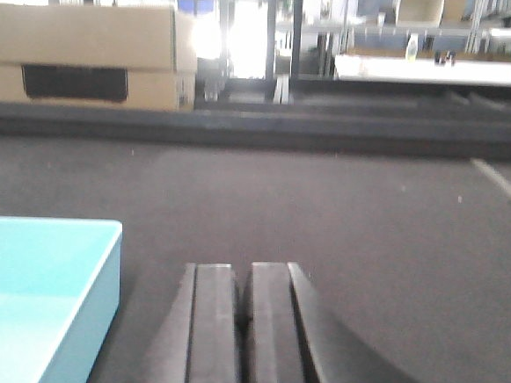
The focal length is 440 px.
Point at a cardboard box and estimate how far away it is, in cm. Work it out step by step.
Position in the image: (87, 55)
Opposite edges: (80, 105), (82, 5)
Size in pixels = √((82 − 80)² + (105 − 5)²) = 100 px
Actual size ≈ 21.8 cm
Depth = focal length × actual size ÷ size in pixels = 440 × 21.8 ÷ 100 = 95.9 cm
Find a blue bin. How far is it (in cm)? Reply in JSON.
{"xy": [39, 279], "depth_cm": 51.8}
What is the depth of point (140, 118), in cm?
98.7
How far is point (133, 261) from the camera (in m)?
0.596
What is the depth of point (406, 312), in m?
0.513
